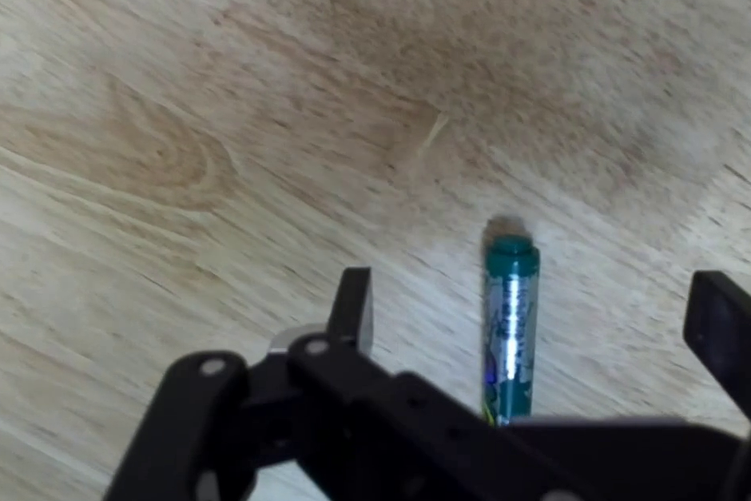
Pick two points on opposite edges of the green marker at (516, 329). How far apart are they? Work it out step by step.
Physical size ≈ 2.0 cm
Opposite edges: (482, 328), (536, 330)
Size in the image = √((536 − 482)² + (330 − 328)²) = 54 px
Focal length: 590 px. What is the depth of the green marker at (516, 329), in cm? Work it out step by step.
Distance from the camera = focal length × physical size ÷ size in the image = 590 × 2.0 ÷ 54 = 21.9 cm
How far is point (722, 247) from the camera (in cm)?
22.3
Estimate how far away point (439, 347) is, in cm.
22.9
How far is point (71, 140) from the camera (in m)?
0.21
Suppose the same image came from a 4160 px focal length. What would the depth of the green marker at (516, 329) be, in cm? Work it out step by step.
Distance from the camera = focal length × physical size ÷ size in the image = 4160 × 2.0 ÷ 54 = 154.1 cm
